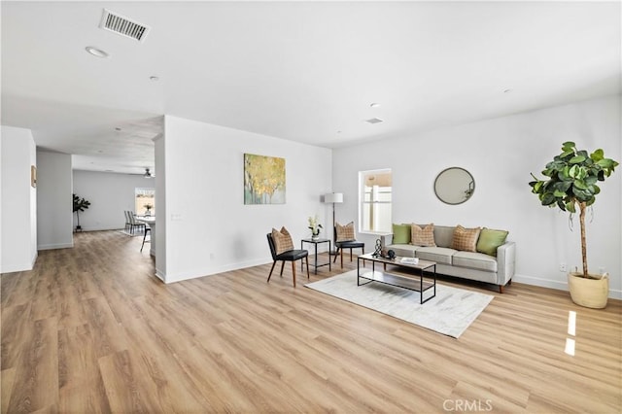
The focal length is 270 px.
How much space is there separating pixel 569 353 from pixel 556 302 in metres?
1.53

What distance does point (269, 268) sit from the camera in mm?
5453

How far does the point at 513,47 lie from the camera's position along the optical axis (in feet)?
8.18

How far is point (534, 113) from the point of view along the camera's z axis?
14.1 ft

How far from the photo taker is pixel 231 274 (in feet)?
16.4

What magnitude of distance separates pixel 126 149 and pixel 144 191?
728 centimetres

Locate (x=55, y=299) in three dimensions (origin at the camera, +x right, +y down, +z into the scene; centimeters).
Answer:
(-357, 130, 372)

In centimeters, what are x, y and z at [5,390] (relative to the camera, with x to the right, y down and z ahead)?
(-220, 132, 192)

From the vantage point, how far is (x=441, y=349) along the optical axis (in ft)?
8.03

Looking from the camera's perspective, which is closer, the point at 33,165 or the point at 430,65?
the point at 430,65

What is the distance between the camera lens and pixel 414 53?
261cm

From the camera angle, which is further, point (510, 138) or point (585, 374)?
point (510, 138)

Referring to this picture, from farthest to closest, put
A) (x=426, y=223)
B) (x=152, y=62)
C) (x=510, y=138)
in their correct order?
(x=426, y=223)
(x=510, y=138)
(x=152, y=62)

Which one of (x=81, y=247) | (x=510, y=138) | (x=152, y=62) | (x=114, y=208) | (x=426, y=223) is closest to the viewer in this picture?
(x=152, y=62)

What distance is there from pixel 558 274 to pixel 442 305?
2.25 m

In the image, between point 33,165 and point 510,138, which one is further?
point 33,165

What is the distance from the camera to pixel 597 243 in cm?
383

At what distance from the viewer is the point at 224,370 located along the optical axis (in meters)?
2.17

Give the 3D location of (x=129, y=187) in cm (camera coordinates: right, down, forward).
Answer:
(-873, -96, 1280)

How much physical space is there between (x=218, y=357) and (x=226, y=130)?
4.12m

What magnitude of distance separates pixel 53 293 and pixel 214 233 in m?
2.42

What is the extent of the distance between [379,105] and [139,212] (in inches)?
533

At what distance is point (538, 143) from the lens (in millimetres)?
4262
